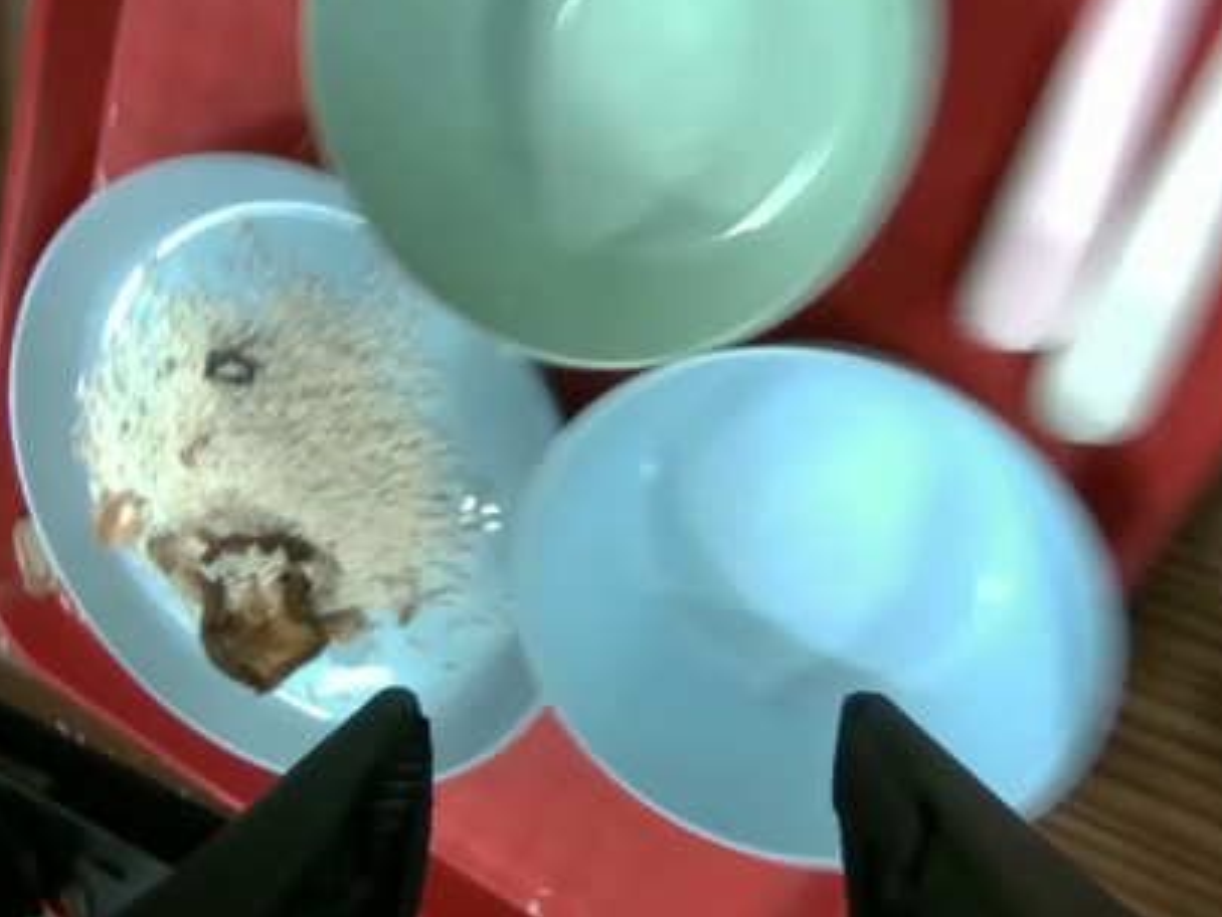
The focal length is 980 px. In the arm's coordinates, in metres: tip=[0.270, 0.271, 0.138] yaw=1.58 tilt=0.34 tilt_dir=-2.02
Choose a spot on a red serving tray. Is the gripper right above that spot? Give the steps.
Red serving tray: pixel (161, 61)
Where the gripper would land: (816, 369)
Offset right in the image ≈ -0.181 m
Offset up in the image ≈ 0.068 m
Image right, in the arm's axes = (cos(yaw), sin(yaw)) = (cos(1.58), sin(1.58)) = (-0.009, 1.000)
Image up, in the arm's axes = (-sin(yaw), cos(yaw)) = (-1.000, -0.009)
Move = offset right · image right + offset up · image up = -0.181 · (-0.009, 1.000) + 0.068 · (-1.000, -0.009) = (-0.066, -0.182) m
Target = tip + move = (0.270, 0.271) + (-0.066, -0.182) = (0.204, 0.089) m
Distance to move = √((-0.066)² + (-0.182)²) = 0.194 m
Lined up (within 0.02 m)? 0.194 ≥ 0.02, so no
